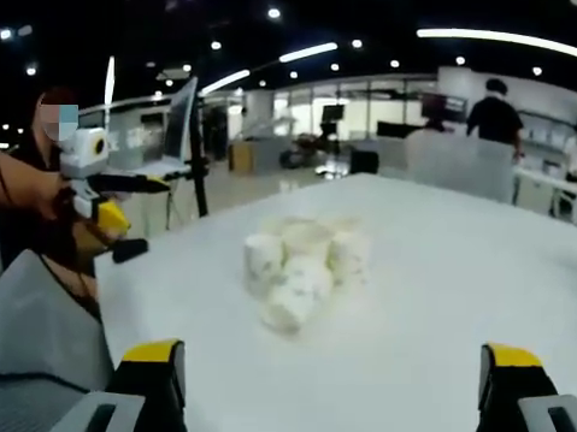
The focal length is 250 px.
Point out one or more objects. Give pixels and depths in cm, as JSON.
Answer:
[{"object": "tipped cup", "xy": [289, 302], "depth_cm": 27.8}, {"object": "table", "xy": [413, 338], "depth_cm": 25.4}]

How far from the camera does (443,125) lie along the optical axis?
96.22 inches

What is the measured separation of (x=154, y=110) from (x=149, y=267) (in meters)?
5.992

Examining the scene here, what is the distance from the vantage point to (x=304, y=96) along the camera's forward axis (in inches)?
209.91

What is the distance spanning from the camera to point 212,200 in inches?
148.57

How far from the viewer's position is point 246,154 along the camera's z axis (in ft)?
16.843

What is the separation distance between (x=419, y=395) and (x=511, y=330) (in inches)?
7.06

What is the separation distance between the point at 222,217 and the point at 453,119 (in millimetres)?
2897

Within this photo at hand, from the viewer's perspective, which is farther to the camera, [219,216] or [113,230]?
[219,216]

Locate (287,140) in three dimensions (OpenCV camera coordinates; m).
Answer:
(-0.056, -1.630, 5.339)

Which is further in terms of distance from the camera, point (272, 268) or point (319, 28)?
point (319, 28)

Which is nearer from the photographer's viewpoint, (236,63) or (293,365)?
(293,365)

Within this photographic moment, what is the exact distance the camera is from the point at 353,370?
0.743 feet

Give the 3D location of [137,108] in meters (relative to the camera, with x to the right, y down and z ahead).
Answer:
(-3.535, -2.462, 4.751)

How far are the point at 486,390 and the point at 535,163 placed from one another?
16.397 feet

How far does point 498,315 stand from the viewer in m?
0.252

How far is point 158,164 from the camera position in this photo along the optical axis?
79.3 cm

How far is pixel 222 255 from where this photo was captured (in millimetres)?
497
